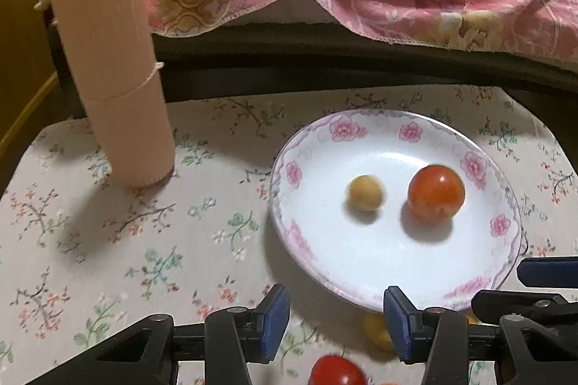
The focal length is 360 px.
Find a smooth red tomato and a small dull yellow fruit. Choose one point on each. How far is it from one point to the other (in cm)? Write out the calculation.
Smooth red tomato: at (436, 192), depth ≈ 24.2 cm
Small dull yellow fruit: at (365, 192), depth ≈ 25.8 cm
Offset across the image ≈ 4.8 cm
Depth offset = 25.8 − 24.2 = 1.6 cm
Total distance = √(offset across the image² + depth offset²) = √(4.8² + 1.6²) = 5.1 cm
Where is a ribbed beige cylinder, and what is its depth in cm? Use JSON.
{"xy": [114, 65], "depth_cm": 17.2}
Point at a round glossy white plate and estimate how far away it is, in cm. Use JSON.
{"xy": [436, 281], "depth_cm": 23.3}
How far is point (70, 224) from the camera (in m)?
0.229
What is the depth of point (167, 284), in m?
0.218
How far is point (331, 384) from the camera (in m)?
0.174
